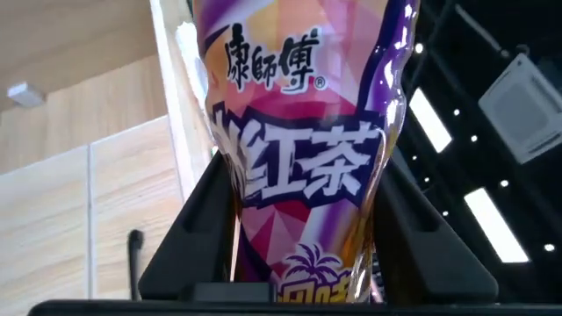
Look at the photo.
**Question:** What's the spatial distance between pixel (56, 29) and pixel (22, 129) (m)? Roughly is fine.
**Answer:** Roughly 0.47 meters in a straight line.

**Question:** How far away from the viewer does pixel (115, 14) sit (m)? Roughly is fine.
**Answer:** Looks like 1.05 meters.

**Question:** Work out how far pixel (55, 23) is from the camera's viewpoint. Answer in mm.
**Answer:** Around 1020 millimeters.

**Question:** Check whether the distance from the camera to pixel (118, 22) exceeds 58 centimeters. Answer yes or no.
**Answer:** Yes.

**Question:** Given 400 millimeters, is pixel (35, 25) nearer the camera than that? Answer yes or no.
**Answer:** No.

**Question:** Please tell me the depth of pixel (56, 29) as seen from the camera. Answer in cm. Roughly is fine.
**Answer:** It's 103 centimeters away.

